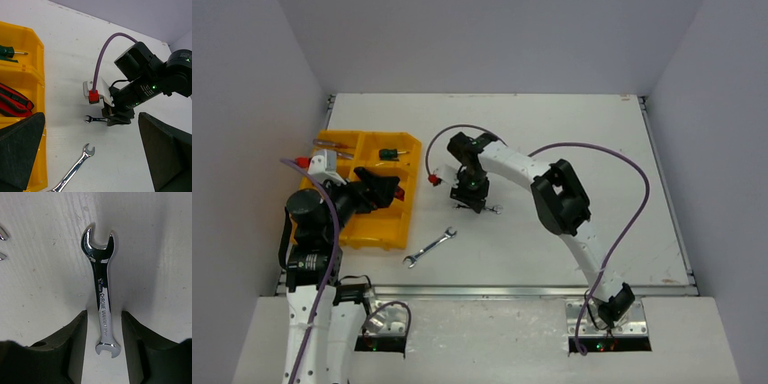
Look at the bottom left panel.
Q: What's the left-right separation from the fingertips to the small wrench at x=101, y=298 in m?
A: left: 0.002
Q: The small wrench at x=101, y=298 — depth in m?
A: 0.136
